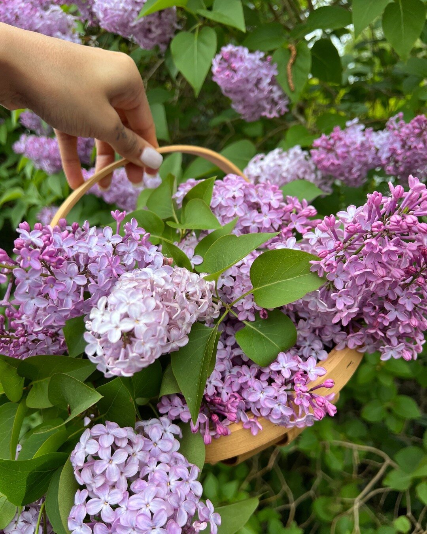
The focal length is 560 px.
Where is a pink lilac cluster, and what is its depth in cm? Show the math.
Pixel: (146, 317)
Edge pixels: (88, 355), (204, 280)
Apparent span = √((204 - 88)² + (355 - 280)²) = 138 px
Real span ≈ 10.5 cm
Distance from the camera = focal length · real span / apparent span = 560 · 10.5 / 138 = 42.6 cm
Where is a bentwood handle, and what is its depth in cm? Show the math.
Pixel: (122, 162)
Edge pixels: (53, 216), (223, 156)
Apparent span = √((223 - 53)² + (216 - 156)²) = 180 px
Real span ≈ 21.5 cm
Distance from the camera = focal length · real span / apparent span = 560 · 21.5 / 180 = 66.9 cm
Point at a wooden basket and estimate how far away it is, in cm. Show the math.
Pixel: (239, 435)
Edge pixels: (125, 160), (292, 439)
Apparent span = √((292 - 125)² + (439 - 160)²) = 325 px
Real span ≈ 30.6 cm
Distance from the camera = focal length · real span / apparent span = 560 · 30.6 / 325 = 52.7 cm
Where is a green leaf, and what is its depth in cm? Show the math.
Pixel: (195, 365)
Edge pixels: (193, 421), (201, 324)
Apparent span = √((201 - 193)² + (421 - 324)²) = 97 px
Real span ≈ 8.1 cm
Distance from the camera = focal length · real span / apparent span = 560 · 8.1 / 97 = 46.8 cm
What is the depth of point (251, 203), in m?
0.604
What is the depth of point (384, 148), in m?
0.725
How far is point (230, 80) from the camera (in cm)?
80.6
